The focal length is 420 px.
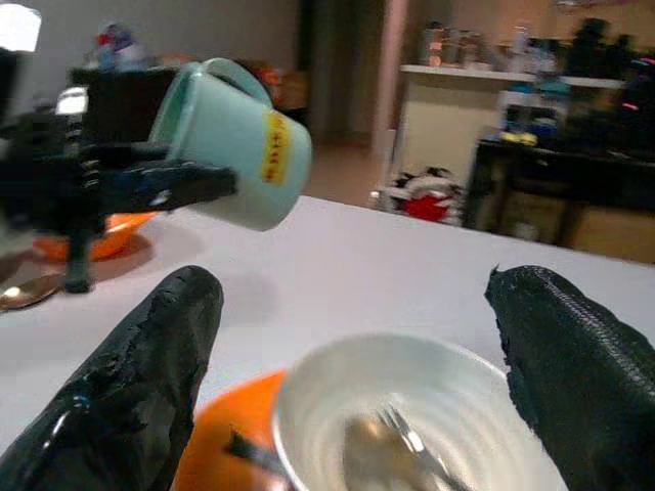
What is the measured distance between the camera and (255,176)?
257 millimetres

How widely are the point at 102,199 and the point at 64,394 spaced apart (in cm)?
17.3

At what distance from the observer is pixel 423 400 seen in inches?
11.48

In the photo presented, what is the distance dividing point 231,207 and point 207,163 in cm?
3.7

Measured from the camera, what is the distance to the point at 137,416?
0.062 m

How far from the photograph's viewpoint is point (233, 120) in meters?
0.243

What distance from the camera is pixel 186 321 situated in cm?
8.1

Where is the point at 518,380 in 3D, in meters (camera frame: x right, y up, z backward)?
(0.041, -0.030, -0.088)

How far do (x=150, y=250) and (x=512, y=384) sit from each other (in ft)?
1.913

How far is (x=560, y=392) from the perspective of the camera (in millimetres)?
74

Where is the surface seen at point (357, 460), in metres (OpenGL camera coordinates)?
(0.019, -0.138, -0.261)

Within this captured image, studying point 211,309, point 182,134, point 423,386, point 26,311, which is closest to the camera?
point 211,309

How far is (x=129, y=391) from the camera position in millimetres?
62

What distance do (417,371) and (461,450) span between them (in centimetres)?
5.7

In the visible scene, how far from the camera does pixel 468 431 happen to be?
27.1cm

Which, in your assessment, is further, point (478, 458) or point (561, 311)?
point (478, 458)

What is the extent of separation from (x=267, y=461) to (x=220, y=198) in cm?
17.5

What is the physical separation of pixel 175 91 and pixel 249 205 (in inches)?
3.82

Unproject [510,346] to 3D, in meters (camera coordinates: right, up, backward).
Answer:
(0.041, -0.023, -0.092)

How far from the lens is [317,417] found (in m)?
0.283

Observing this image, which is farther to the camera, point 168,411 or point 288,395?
point 288,395

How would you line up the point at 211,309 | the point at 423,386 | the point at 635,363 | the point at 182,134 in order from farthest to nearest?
the point at 423,386, the point at 182,134, the point at 211,309, the point at 635,363

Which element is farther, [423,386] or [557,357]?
[423,386]
